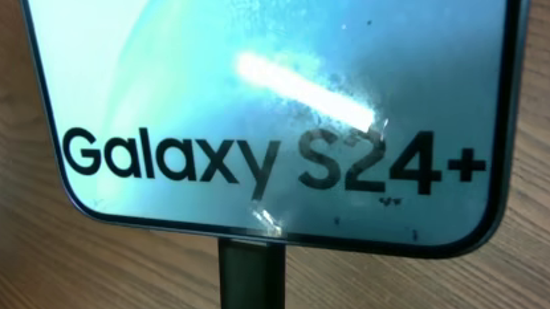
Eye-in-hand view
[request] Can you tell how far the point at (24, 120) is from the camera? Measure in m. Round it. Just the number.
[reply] 0.34
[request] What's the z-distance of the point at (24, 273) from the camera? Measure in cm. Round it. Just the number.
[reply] 32
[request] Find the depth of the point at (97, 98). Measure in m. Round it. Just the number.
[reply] 0.07
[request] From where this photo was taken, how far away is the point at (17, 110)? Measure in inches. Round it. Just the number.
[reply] 14
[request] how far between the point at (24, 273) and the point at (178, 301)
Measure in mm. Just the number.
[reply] 132
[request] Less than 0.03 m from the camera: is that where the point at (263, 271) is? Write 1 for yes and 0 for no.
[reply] 0
